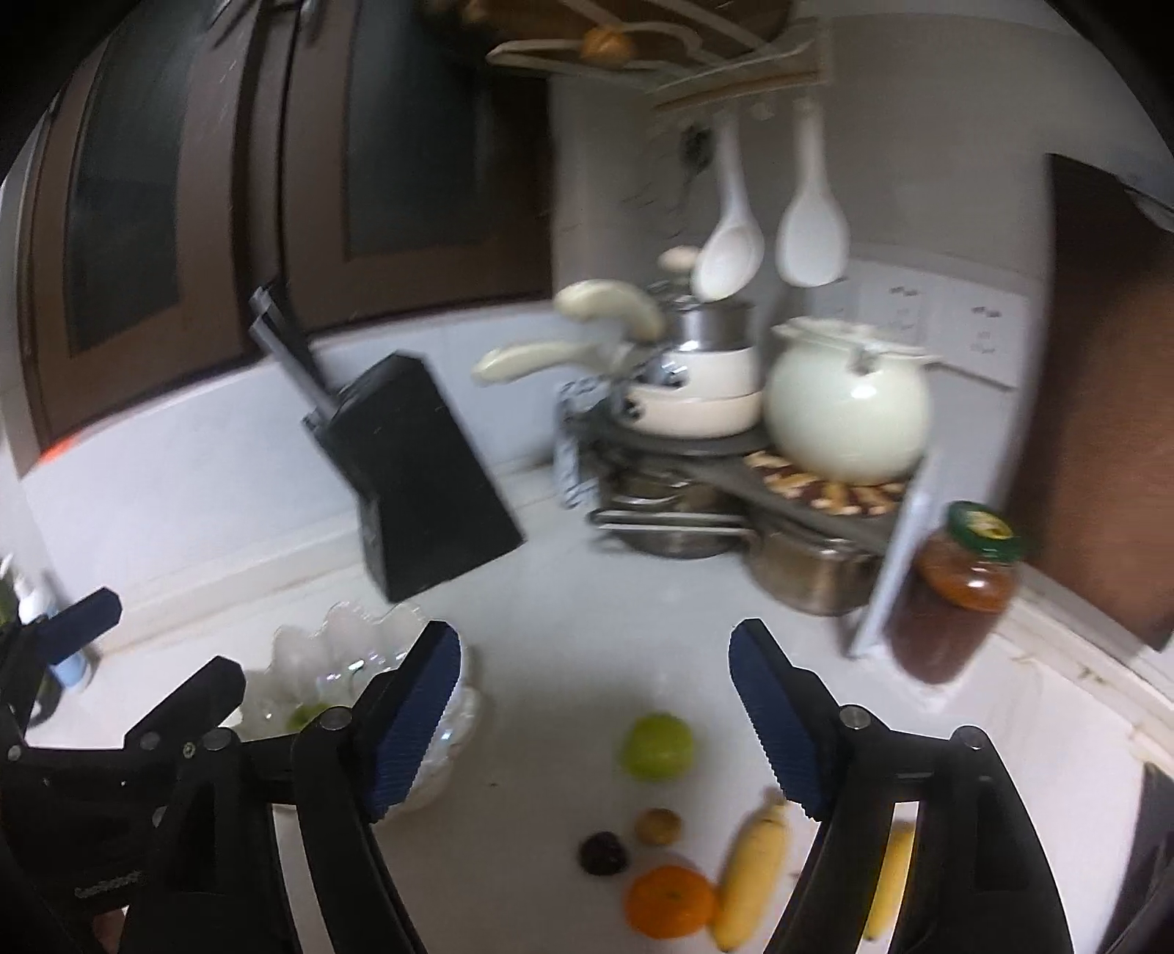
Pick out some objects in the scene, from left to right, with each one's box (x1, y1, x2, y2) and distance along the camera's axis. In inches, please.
- white scalloped bowl: [236, 602, 481, 817], 12.2 in
- green lime: [287, 702, 330, 733], 9.5 in
- black knife block: [305, 352, 524, 602], 16.3 in
- dark purple fruit: [578, 831, 630, 876], 7.9 in
- stainless steel pot: [589, 470, 744, 559], 17.1 in
- stainless steel pot: [591, 509, 880, 616], 14.7 in
- green lime: [619, 713, 695, 781], 9.7 in
- small brown fruit: [635, 808, 682, 847], 8.4 in
- stainless steel pot: [649, 281, 751, 352], 15.5 in
- white spoon: [691, 110, 764, 301], 14.4 in
- cream pot: [764, 317, 935, 485], 12.2 in
- white spoon: [776, 97, 849, 288], 12.5 in
- glass jar: [889, 501, 1023, 684], 9.9 in

